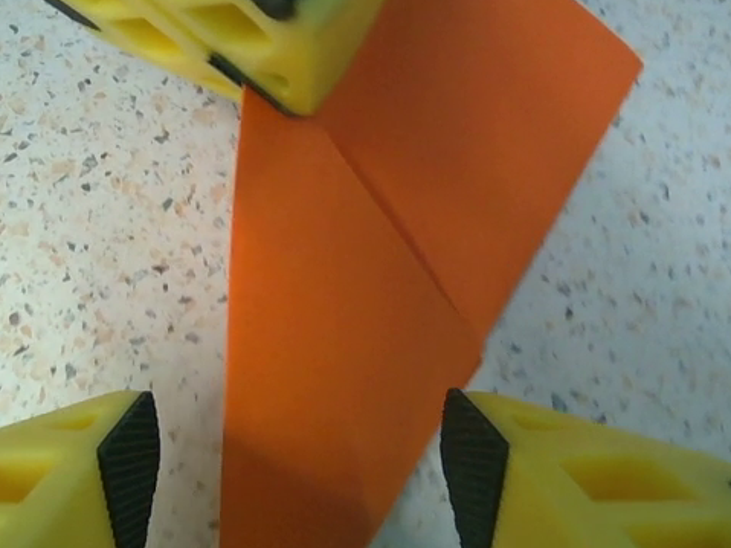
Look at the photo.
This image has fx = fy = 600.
(1) Before grasping the orange paper @ x=397, y=212, what lateral and vertical alignment move is needed? Roughly is fine.
Solution: Slide 2 centimeters to the right and 1 centimeter up.
(2) The orange paper @ x=397, y=212: how far in front of the fingers, along the direction the hand points? Roughly is fine.
Solution: Looks like 5 centimeters.
